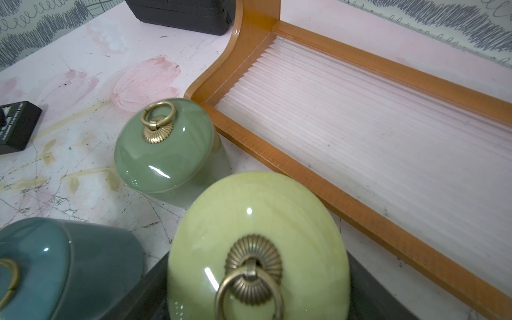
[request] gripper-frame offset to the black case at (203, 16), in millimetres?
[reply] You'd move 80 millimetres left, 145 millimetres up and 274 millimetres forward.
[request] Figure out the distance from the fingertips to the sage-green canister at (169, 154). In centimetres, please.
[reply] Roughly 8.0 centimetres.
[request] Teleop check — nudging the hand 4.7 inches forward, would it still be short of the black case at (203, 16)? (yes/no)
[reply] Yes.
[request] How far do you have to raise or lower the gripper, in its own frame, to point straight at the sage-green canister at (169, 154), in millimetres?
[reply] The gripper should go 36 millimetres up.
